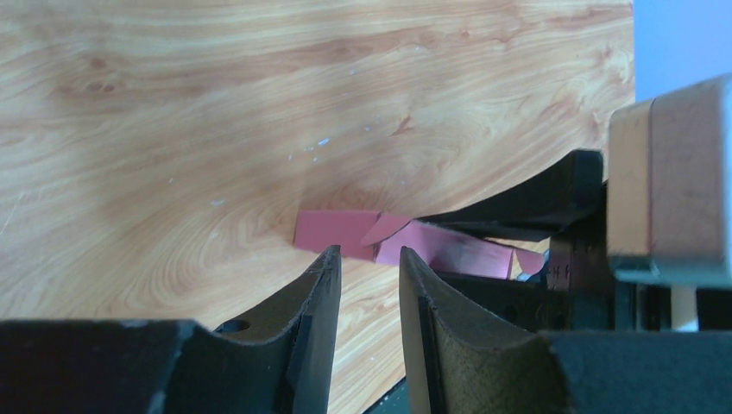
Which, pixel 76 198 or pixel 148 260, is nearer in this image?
pixel 76 198

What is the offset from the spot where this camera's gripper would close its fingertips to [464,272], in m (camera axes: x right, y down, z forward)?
(0.056, 0.019, 0.071)

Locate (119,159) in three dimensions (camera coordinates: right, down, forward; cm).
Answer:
(-12.3, -2.5, 18.0)

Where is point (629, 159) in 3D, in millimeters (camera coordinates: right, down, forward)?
(57, -11, 81)

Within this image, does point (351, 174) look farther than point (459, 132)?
No

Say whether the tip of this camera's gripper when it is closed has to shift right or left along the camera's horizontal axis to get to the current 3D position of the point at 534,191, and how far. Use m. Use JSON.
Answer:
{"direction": "right", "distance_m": 0.070}

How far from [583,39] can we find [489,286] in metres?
0.439

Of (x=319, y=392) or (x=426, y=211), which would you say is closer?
(x=319, y=392)

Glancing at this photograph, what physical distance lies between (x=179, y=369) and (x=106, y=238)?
18.7cm

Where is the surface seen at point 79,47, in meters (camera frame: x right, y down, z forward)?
(-0.132, -0.074, 0.167)

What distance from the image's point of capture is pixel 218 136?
0.208 meters

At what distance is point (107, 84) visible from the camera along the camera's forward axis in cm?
17.4

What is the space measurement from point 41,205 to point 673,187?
22.6cm

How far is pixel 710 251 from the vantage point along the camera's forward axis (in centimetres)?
6.7

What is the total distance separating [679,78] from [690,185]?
27.47 inches

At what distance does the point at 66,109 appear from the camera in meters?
0.166

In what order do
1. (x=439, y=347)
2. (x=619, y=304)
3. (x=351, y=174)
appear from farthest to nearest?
(x=351, y=174)
(x=619, y=304)
(x=439, y=347)

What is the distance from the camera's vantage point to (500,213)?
173 millimetres

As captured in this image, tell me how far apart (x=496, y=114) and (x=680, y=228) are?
318mm

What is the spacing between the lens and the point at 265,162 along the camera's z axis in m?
0.226

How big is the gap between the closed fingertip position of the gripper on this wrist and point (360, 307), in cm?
14.5

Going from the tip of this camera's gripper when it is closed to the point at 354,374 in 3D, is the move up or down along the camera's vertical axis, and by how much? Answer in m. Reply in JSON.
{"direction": "down", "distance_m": 0.109}

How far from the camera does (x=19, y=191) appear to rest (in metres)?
0.159

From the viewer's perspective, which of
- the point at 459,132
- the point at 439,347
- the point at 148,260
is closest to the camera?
the point at 439,347

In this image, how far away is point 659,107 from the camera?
7.7 cm

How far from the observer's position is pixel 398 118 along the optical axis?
28.9 cm
